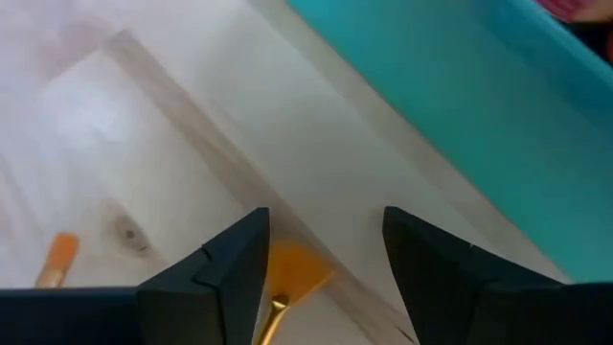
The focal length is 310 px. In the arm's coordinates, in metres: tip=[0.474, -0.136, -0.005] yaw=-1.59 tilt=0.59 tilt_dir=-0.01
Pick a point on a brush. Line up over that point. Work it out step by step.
Brush: pixel (286, 287)
Spot straight below the gripper: (333, 223)
Error right in the image: about -0.017 m
Error up in the image: about -0.021 m
Image right, in the arm's axes = (cos(yaw), sin(yaw)) = (cos(-1.59), sin(-1.59)) = (-0.019, -1.000)
Image up, in the arm's axes = (-sin(yaw), cos(yaw)) = (1.000, -0.019)
Move = error right * image right + error up * image up = -0.017 * (-0.019, -1.000) + (-0.021) * (1.000, -0.019) = (-0.021, 0.017) m
Goal = tip + move = (0.474, -0.136) + (-0.021, 0.017) = (0.453, -0.119) m
Length of the move = sqrt((-0.021)^2 + 0.017^2) = 0.027 m
Lined up before moving (within 0.02 m)? 0.027 >= 0.02, so no
